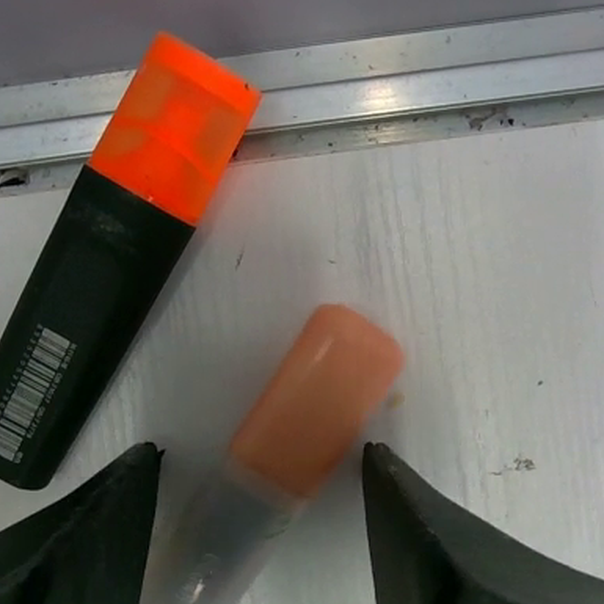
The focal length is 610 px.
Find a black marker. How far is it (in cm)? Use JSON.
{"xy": [66, 360], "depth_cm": 13.5}
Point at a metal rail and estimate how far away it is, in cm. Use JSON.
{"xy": [419, 85], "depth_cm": 15.7}
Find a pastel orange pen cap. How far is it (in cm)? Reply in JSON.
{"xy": [314, 399], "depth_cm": 14.4}
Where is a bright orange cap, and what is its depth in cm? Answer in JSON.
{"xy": [173, 124], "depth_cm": 12.7}
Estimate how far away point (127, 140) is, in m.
0.127
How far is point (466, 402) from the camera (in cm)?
15.0
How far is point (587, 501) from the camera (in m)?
0.153
